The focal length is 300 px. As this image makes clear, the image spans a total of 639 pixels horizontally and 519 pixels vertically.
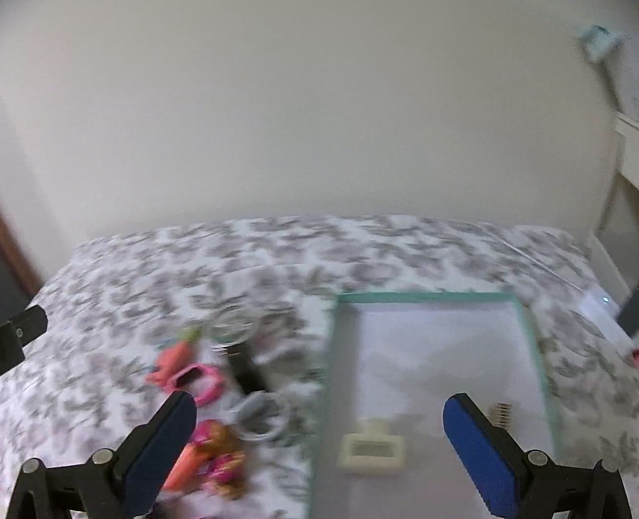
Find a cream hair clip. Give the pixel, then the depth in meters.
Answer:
(372,452), 0.204 meters

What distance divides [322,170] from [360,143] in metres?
0.086

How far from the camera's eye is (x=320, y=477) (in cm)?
21.1

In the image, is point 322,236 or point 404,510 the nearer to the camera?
point 404,510

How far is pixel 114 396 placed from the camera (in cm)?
29.7

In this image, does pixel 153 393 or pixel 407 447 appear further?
pixel 153 393

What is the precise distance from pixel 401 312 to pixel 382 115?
32.2cm

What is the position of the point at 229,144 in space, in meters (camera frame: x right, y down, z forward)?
(-0.169, -0.226, 0.528)

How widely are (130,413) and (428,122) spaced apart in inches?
23.84

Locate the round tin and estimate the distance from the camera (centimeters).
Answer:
[234, 328], 32.8 centimeters

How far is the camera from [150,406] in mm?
284

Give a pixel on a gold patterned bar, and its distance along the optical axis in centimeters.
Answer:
[500,412], 21.0 centimeters

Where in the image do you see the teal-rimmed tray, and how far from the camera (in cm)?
[482,352], 28.7 cm

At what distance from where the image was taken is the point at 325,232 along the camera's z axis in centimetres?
51.2

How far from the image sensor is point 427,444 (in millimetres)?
220

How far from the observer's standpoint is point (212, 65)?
435 mm

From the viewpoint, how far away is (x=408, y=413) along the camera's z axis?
0.819ft

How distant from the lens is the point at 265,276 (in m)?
0.437

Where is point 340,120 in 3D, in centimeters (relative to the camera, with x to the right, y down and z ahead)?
(3.5, -23.9, 46.8)

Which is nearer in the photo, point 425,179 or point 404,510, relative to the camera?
point 404,510

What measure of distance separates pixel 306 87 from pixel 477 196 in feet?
1.148
